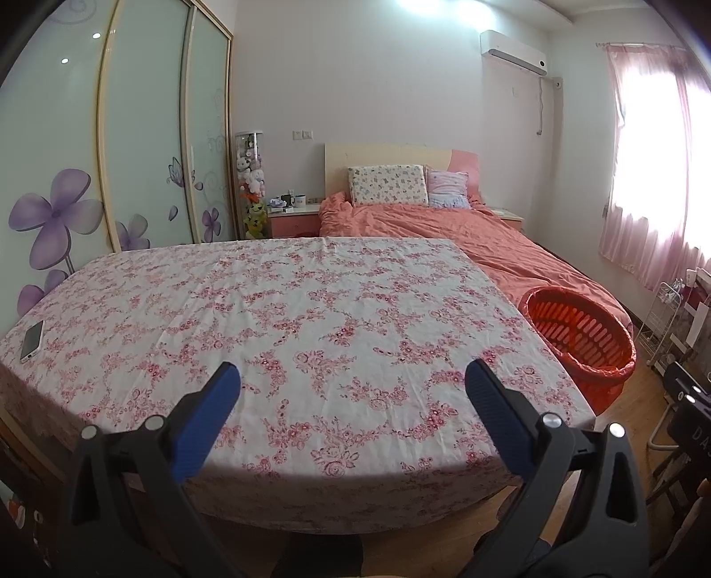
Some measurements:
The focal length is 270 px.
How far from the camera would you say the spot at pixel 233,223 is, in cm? 237 centimetres
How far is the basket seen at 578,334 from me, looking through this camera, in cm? 47 centimetres
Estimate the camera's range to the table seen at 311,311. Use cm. 40 centimetres
